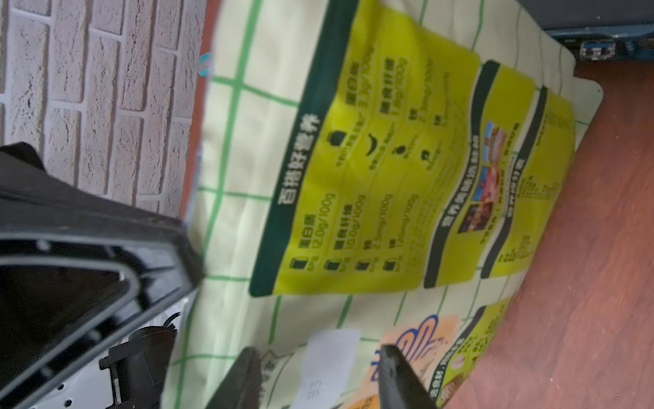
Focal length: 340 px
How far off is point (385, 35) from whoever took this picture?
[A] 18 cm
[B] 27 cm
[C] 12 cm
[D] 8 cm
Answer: D
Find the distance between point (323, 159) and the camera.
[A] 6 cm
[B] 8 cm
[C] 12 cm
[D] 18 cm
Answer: B
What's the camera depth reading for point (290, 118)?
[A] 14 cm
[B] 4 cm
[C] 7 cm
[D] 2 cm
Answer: C
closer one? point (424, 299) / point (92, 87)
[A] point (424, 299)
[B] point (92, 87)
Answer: A
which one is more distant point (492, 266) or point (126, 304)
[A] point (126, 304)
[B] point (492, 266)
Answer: B
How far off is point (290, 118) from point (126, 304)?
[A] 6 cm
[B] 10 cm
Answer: A
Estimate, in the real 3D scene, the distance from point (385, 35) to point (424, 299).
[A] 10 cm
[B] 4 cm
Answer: A
